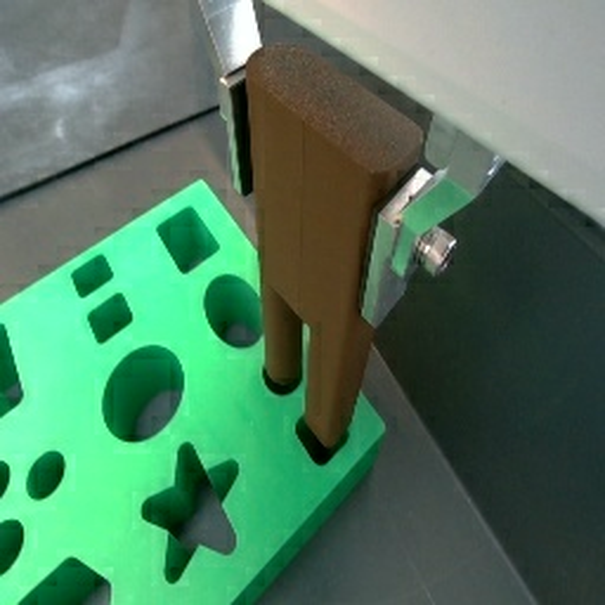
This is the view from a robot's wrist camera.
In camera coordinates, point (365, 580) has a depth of 23.1 cm.
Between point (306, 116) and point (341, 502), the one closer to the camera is point (306, 116).
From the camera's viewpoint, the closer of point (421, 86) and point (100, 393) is point (421, 86).
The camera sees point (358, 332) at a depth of 14.9 cm.
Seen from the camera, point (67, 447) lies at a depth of 22.2 cm.
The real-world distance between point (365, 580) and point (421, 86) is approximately 22.8 cm.
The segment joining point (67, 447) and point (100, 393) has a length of 3.0 cm.
